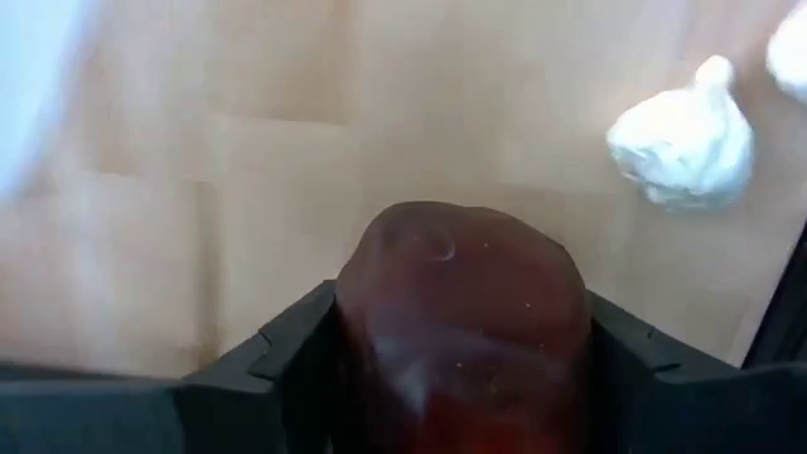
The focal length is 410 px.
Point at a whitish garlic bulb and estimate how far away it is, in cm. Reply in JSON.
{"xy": [682, 138], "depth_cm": 10.0}
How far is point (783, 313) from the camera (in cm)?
13.4
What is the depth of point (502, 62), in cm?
11.8
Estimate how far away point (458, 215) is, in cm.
9.0
